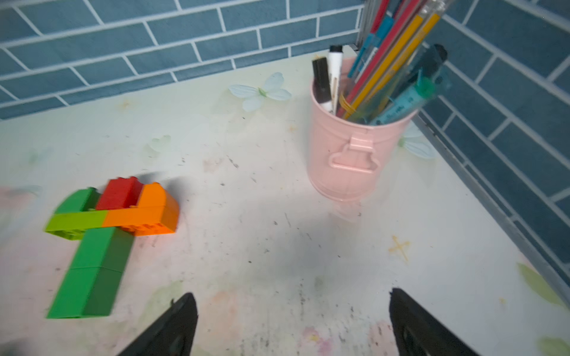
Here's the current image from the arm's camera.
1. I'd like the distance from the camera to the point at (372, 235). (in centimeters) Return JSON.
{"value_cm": 23.5}
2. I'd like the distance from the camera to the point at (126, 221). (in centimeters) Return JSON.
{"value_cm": 22.4}
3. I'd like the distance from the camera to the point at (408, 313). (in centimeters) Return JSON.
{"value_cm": 7.9}
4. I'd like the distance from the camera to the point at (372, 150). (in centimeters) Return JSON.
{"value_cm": 17.2}
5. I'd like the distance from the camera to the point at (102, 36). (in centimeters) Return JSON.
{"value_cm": 35.3}
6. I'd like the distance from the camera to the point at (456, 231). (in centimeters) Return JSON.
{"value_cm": 23.3}
